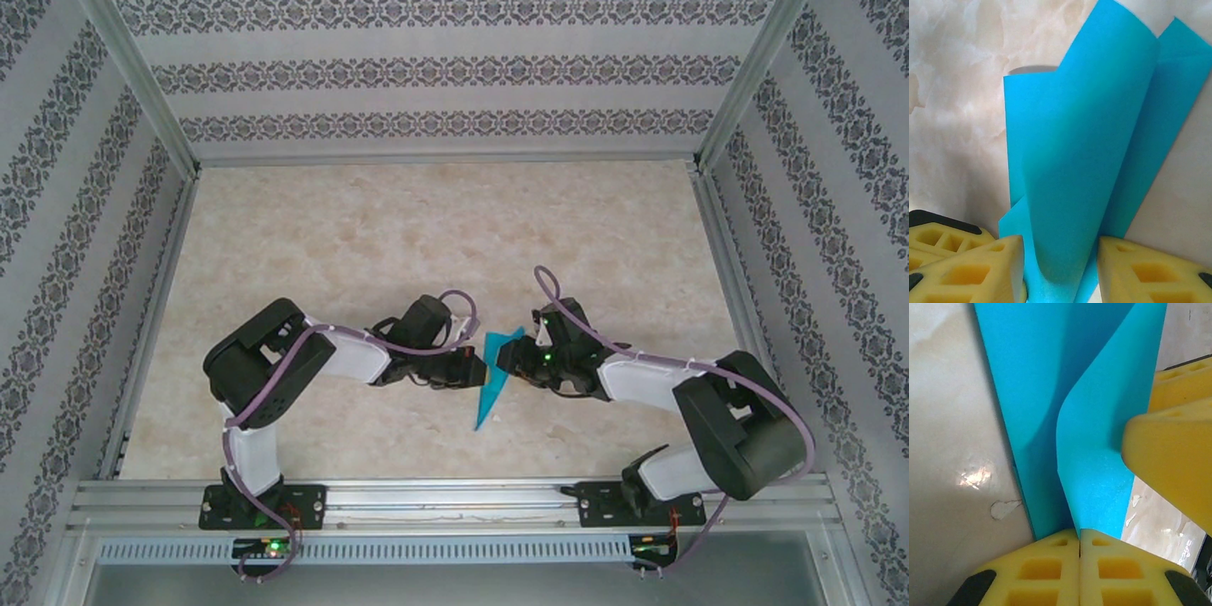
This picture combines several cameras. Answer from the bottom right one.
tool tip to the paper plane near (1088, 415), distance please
approximately 45 millimeters
